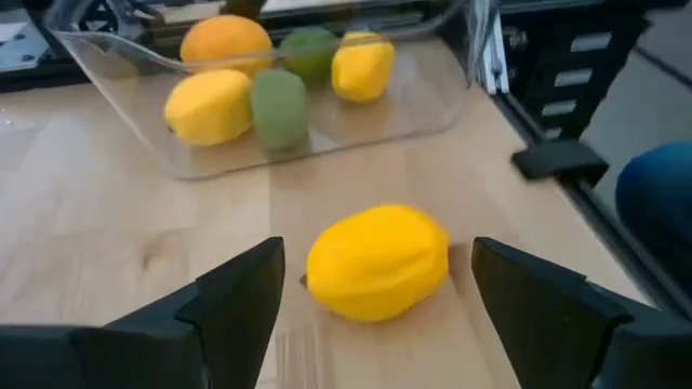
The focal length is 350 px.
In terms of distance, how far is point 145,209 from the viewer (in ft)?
0.781

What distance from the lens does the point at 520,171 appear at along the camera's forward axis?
0.246 meters

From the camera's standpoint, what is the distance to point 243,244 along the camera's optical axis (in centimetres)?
21.3

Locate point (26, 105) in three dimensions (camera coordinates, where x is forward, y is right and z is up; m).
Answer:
(0.340, -0.316, 0.091)

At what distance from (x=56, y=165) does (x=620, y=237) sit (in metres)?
0.401

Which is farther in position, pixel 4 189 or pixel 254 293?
pixel 4 189

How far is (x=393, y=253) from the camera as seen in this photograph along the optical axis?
154mm

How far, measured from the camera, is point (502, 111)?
0.978 feet

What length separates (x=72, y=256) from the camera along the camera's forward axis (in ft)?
0.698

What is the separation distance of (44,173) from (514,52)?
0.469m

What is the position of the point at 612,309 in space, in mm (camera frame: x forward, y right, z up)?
(62, 47, -20)

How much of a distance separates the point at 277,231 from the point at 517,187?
0.163 m

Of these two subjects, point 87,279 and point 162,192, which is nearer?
point 87,279

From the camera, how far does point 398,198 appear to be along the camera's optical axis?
0.235 metres

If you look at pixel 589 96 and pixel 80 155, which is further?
pixel 589 96

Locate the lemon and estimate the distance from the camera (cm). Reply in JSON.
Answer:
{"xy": [378, 263], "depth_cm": 15.2}

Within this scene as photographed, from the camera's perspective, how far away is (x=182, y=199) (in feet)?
0.795

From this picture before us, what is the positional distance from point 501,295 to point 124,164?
28.4cm
